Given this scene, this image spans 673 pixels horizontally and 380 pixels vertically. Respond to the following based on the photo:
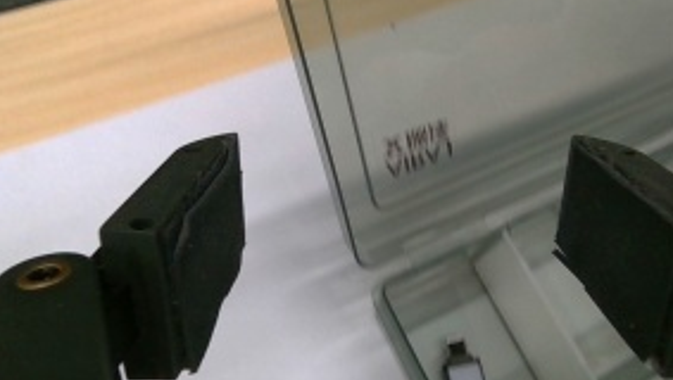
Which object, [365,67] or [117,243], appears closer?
[117,243]

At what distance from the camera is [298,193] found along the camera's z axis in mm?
227

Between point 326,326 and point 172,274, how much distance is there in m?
0.138

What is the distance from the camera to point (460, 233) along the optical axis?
185 millimetres

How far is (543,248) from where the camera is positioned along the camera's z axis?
0.220m

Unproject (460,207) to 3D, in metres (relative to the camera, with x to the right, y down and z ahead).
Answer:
(0.047, 0.007, 0.192)

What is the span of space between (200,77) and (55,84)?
7.1 cm

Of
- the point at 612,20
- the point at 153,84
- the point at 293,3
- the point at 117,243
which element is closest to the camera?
the point at 117,243

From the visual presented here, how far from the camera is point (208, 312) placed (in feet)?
0.284

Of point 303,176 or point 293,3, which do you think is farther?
point 303,176

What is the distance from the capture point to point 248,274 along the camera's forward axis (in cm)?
21.2

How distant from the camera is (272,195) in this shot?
226 millimetres

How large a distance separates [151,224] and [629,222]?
7.2cm

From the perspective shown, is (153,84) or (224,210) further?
(153,84)

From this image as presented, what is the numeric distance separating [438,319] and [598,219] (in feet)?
0.424

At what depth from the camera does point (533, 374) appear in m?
0.200

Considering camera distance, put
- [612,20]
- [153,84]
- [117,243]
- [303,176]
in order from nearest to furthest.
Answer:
1. [117,243]
2. [612,20]
3. [303,176]
4. [153,84]

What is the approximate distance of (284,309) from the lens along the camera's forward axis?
20.7cm

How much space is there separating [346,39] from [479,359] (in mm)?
127

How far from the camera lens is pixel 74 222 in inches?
8.57

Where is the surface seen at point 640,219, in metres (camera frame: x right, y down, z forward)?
(0.046, 0.005, 0.076)

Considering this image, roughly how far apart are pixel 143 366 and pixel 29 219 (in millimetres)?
170

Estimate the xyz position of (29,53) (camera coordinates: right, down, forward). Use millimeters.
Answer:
(-157, -71, 273)
